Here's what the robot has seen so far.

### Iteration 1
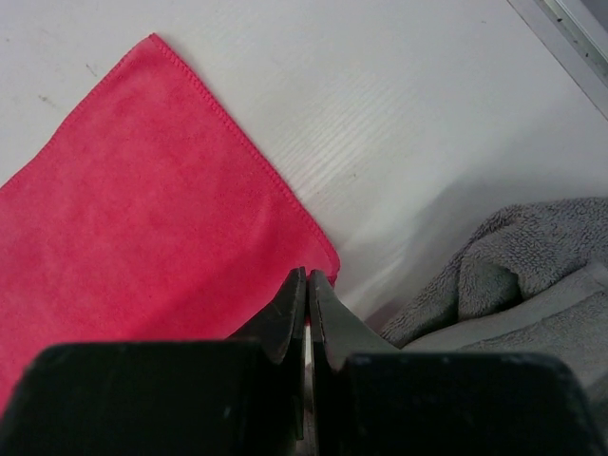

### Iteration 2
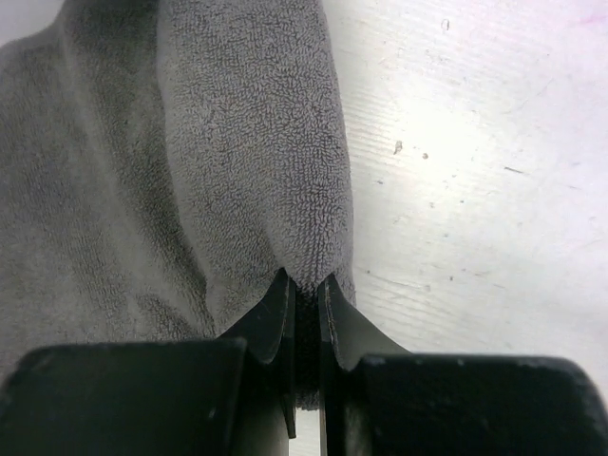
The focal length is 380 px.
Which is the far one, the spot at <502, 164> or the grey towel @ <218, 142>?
the spot at <502, 164>
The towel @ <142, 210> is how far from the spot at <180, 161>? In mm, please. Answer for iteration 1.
45 mm
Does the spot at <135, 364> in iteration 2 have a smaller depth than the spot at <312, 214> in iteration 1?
yes
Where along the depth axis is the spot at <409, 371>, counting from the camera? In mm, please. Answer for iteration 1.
32 mm
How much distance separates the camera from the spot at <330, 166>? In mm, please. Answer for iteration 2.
142 mm
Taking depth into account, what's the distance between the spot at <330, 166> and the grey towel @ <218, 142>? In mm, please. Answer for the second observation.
48 mm
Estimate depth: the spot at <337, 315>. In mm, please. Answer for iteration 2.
96 mm
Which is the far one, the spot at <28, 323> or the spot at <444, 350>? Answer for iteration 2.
the spot at <28, 323>
